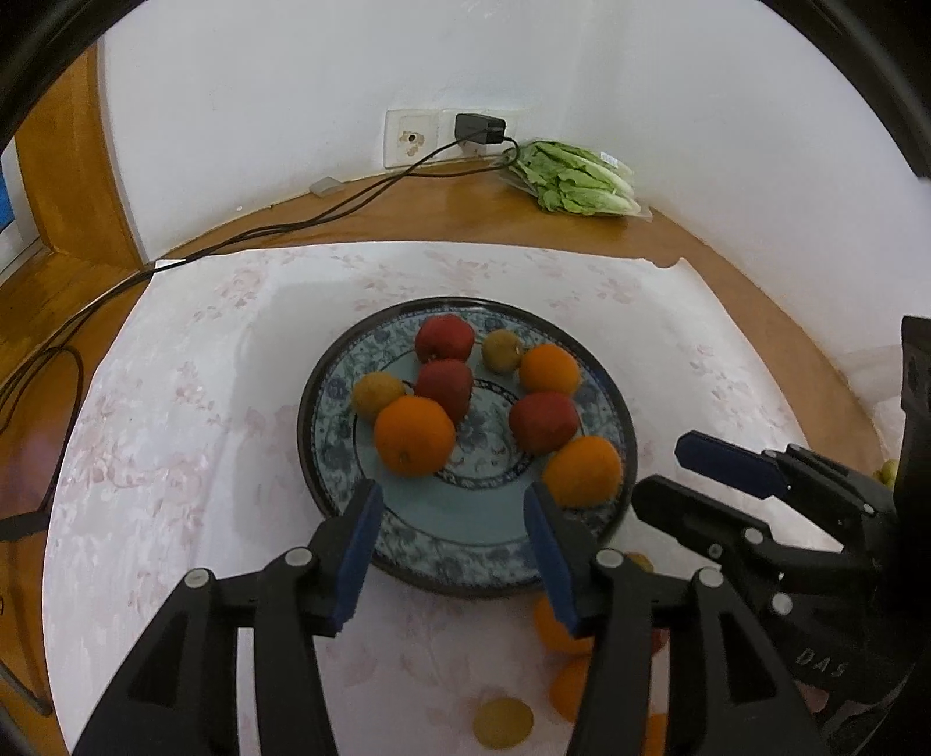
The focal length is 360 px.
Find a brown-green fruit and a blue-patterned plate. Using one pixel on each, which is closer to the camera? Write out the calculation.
Brown-green fruit: at (502, 350), depth ≈ 19.9 cm
Blue-patterned plate: at (454, 534), depth ≈ 15.1 cm
Depths: 15.1 < 19.9
Answer: blue-patterned plate
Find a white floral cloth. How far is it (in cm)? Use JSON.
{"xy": [182, 473], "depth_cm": 14.9}
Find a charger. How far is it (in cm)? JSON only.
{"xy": [473, 127], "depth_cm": 40.2}
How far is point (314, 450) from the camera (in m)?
0.154
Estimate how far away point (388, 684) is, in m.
0.110
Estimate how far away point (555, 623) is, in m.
0.111
